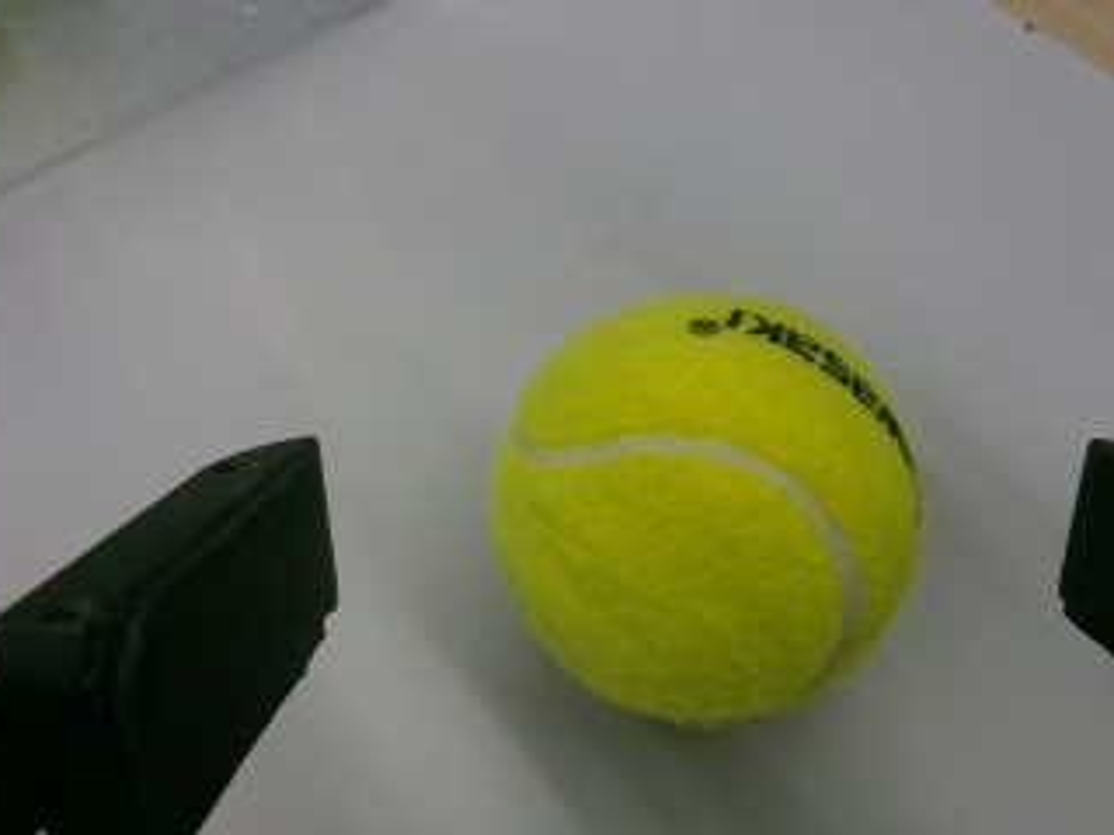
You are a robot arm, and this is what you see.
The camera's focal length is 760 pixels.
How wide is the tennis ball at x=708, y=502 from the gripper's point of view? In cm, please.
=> Somewhere near 5.9 cm.
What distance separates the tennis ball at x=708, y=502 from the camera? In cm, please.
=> It's 9.0 cm away.
